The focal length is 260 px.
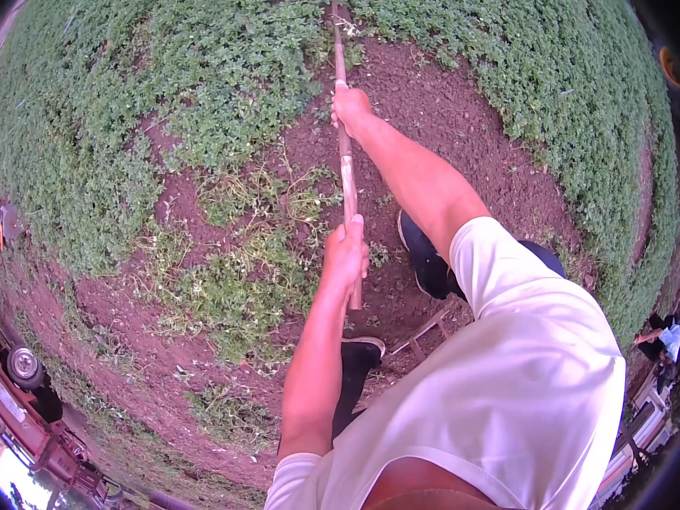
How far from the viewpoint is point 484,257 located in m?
0.22

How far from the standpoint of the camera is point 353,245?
15.63 inches

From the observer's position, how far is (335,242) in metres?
0.40

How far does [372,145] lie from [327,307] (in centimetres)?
25.3

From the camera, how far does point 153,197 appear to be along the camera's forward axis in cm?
56.5

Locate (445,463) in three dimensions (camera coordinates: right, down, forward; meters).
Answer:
(0.081, 0.153, 0.135)

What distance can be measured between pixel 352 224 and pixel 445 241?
6.64 inches

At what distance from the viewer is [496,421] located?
0.14 meters

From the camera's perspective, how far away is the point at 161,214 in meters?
0.67

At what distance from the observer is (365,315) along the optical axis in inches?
31.68

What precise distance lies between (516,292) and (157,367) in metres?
1.32

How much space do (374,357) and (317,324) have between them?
1.502ft

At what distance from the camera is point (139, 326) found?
0.83 metres

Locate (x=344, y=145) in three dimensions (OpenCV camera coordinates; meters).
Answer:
(0.009, -0.192, 0.432)

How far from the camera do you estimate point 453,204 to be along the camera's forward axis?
0.29 metres

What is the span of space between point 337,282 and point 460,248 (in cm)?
18.9

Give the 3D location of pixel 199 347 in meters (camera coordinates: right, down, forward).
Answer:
(-0.522, 0.350, 0.831)
